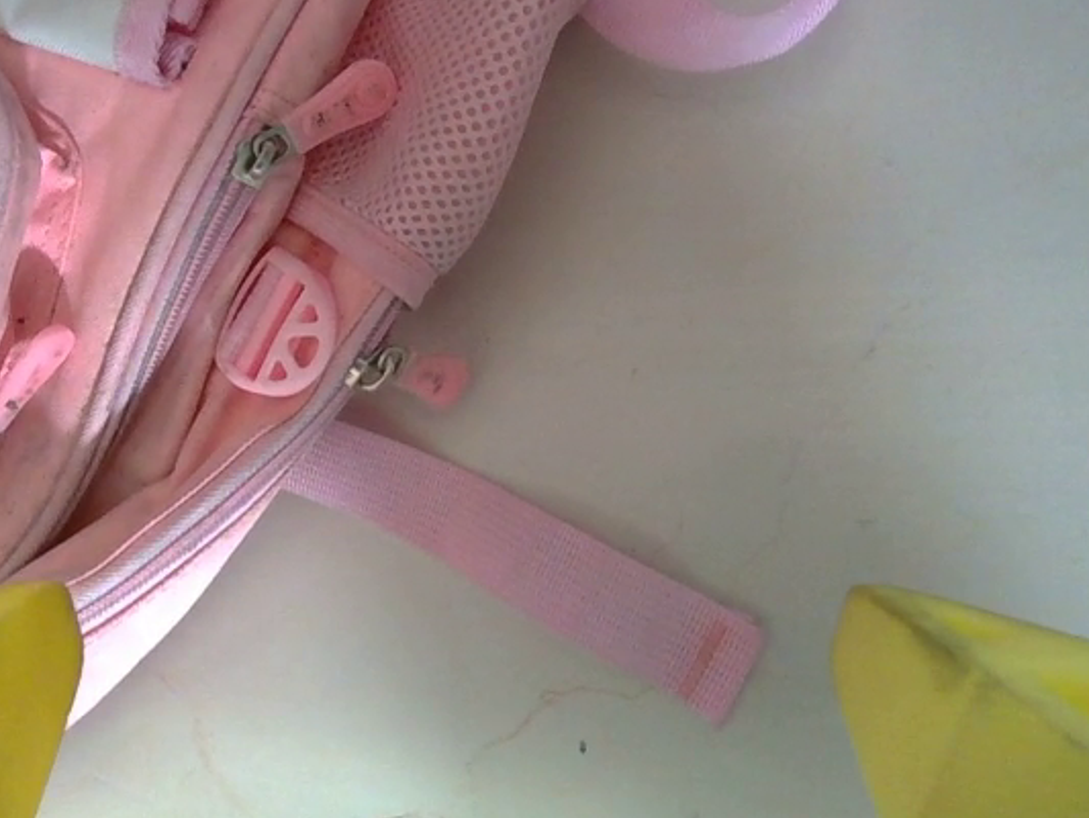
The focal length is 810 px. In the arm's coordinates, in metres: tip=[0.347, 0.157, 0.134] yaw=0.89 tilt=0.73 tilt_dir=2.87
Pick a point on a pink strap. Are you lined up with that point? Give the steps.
Pink strap: pixel (628, 614)
Spot straight below the gripper: (611, 557)
Gap right in the image ≈ 0.004 m
Gap up in the image ≈ -0.013 m
Image right, in the arm's axes = (cos(yaw), sin(yaw)) = (cos(0.89), sin(0.89)) = (0.629, 0.777)
Image up, in the arm's axes = (-sin(yaw), cos(yaw)) = (-0.777, 0.629)
Move = gap right × image right + gap up × image up = 0.004 × (0.629, 0.777) + (-0.013) × (-0.777, 0.629) = (0.013, -0.005) m
New position = tip + move = (0.347, 0.157) + (0.013, -0.005) = (0.360, 0.152) m
Distance to move = √(0.013² + (-0.005)²) = 0.014 m
Lined up (within 0.02 m)? 0.014 < 0.02, so yes
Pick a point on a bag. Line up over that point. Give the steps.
Bag: pixel (156, 119)
Spot straight below the gripper: (611, 557)
Gap right in the image ≈ -0.093 m
Gap up in the image ≈ 0.102 m
Image right, in the arm's axes = (cos(yaw), sin(yaw)) = (cos(0.89), sin(0.89)) = (0.629, 0.777)
Image up, in the arm's axes = (-sin(yaw), cos(yaw)) = (-0.777, 0.629)
Move = gap right × image right + gap up × image up = -0.093 × (0.629, 0.777) + 0.102 × (-0.777, 0.629) = (-0.138, -0.008) m
New position = tip + move = (0.347, 0.157) + (-0.138, -0.008) = (0.209, 0.149) m
Distance to move = √((-0.138)² + (-0.008)²) = 0.138 m
Lined up before the move (within 0.02 m)? 0.138 ≥ 0.02, so no
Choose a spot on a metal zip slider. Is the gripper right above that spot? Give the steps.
Metal zip slider: pixel (360, 93)
Spot straight below the gripper: (611, 557)
Gap right in the image ≈ -0.046 m
Gap up in the image ≈ 0.107 m
Image right, in the arm's axes = (cos(yaw), sin(yaw)) = (cos(0.89), sin(0.89)) = (0.629, 0.777)
Image up, in the arm's axes = (-sin(yaw), cos(yaw)) = (-0.777, 0.629)
Move = gap right × image right + gap up × image up = -0.046 × (0.629, 0.777) + 0.107 × (-0.777, 0.629) = (-0.112, 0.032) m
New position = tip + move = (0.347, 0.157) + (-0.112, 0.032) = (0.235, 0.189) m
Distance to move = √((-0.112)² + 0.032²) = 0.116 m
Lined up (within 0.02 m)? 0.116 ≥ 0.02, so no
